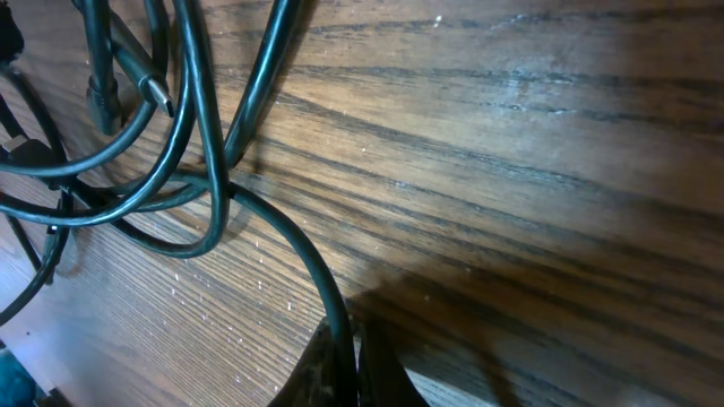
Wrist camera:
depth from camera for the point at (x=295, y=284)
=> 10.8 cm
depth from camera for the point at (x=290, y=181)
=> 9.5 cm
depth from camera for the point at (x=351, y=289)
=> 9.5 cm
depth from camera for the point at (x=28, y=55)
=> 16.2 cm
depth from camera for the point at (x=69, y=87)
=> 14.9 cm
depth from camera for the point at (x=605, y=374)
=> 6.6 cm
